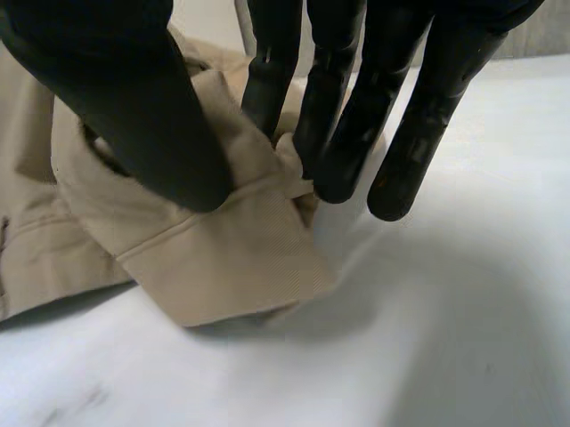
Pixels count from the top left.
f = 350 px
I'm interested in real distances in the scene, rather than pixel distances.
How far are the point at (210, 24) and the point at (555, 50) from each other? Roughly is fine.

About 25 in, straight-line.

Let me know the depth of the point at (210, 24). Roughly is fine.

30 in, roughly.

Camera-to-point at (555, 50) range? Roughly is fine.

I'd estimate 20 in.

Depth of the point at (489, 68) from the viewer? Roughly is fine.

Roughly 21 in.

